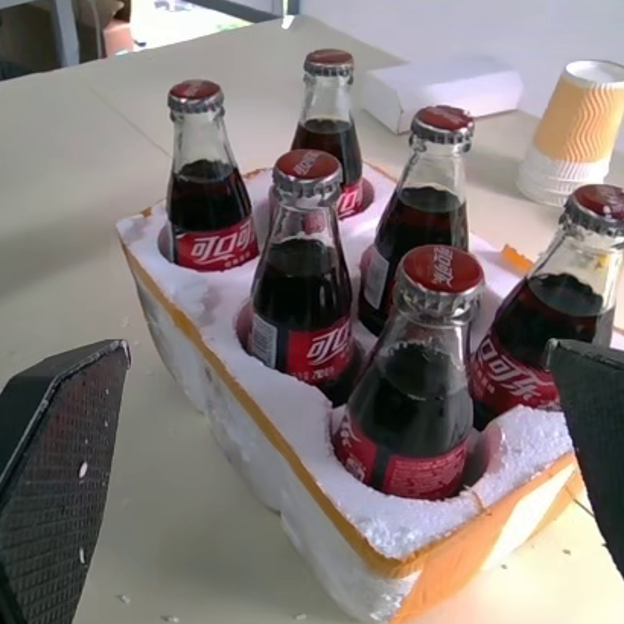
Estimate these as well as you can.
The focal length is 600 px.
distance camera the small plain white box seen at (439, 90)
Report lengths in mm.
624mm.

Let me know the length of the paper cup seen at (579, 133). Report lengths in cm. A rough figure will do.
13cm.

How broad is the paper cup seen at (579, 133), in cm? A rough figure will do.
7cm.

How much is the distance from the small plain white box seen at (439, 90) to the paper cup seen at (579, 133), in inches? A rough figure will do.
6in.

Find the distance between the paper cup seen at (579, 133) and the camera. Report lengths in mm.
506mm.

